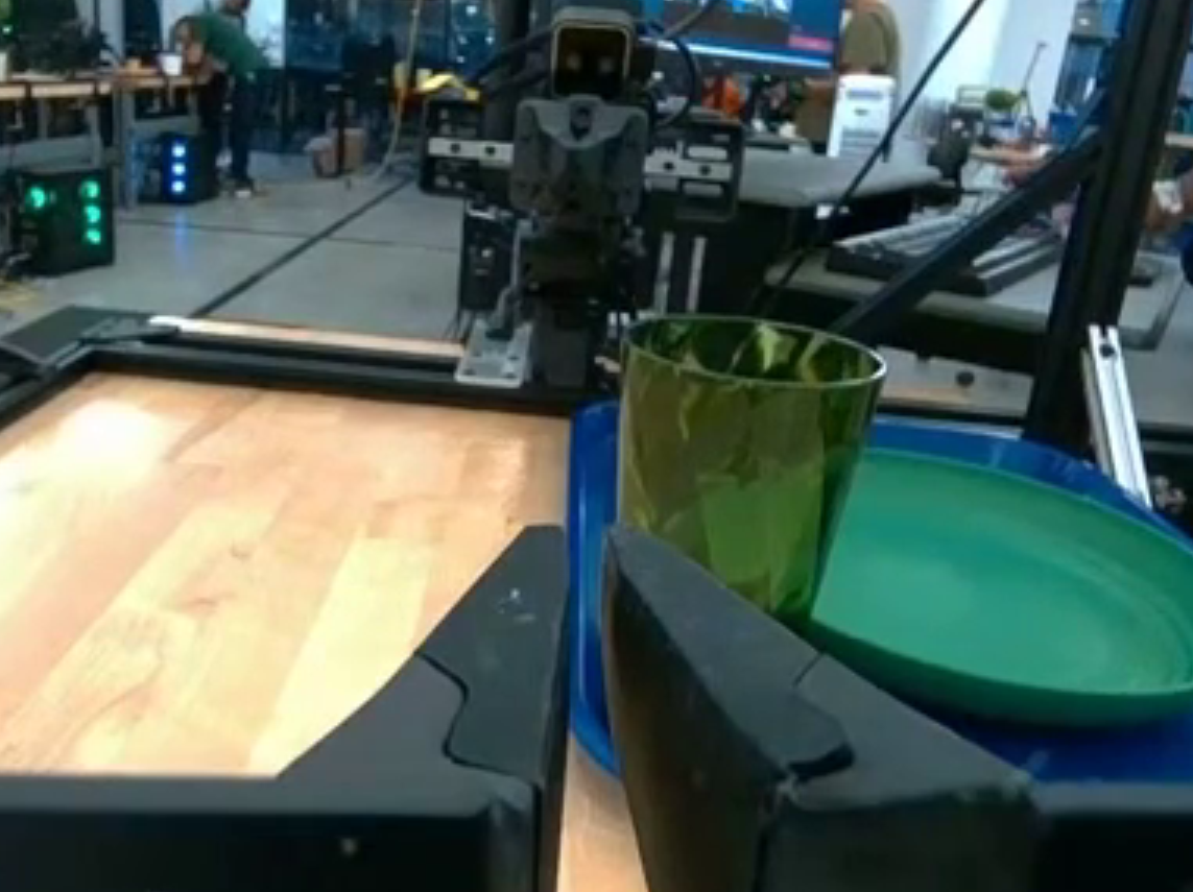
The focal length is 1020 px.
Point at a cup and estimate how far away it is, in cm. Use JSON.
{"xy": [749, 395], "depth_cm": 31.6}
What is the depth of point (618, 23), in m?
0.57
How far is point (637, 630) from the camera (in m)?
0.09
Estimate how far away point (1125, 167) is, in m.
0.68
